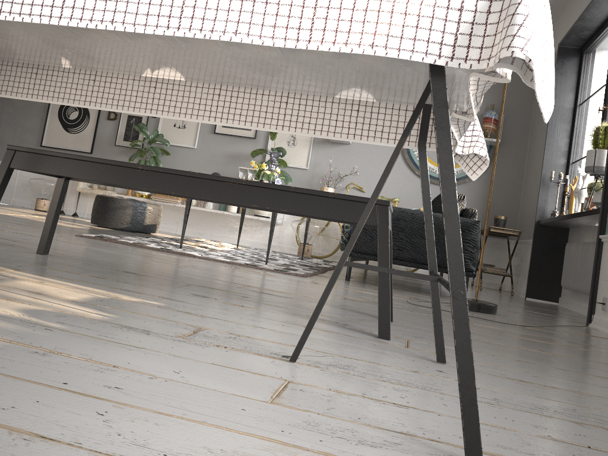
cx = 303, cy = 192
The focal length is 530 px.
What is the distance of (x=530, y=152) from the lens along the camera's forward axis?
6.10m

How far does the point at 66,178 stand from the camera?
96.4 inches

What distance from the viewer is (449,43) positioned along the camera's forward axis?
32.8 inches

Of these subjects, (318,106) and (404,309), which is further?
(404,309)

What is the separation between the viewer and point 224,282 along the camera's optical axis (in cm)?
255

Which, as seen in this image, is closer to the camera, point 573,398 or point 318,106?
point 573,398

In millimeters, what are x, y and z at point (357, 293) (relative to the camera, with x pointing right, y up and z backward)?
(315, -592, -3084)

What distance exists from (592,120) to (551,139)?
0.44 m

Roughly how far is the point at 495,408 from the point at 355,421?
1.28 feet

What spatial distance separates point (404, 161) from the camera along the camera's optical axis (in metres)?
6.50

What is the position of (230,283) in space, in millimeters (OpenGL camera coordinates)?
(-358, -443, -2546)

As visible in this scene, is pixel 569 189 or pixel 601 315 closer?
pixel 601 315

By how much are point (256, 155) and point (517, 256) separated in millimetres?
3329

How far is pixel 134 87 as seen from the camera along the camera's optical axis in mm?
1818

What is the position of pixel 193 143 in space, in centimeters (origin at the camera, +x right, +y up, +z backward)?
(-148, 65, -702)

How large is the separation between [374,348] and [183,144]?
5891 mm

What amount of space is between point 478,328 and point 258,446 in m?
1.86

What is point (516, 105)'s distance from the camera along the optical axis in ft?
20.7

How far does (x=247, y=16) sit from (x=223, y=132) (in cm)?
616

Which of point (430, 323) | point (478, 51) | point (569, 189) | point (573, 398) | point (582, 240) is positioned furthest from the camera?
point (569, 189)

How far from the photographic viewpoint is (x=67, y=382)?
0.86 metres

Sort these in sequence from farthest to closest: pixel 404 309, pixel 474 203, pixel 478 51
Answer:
pixel 474 203 > pixel 404 309 > pixel 478 51

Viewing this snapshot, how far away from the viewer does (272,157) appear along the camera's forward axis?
4.13 meters
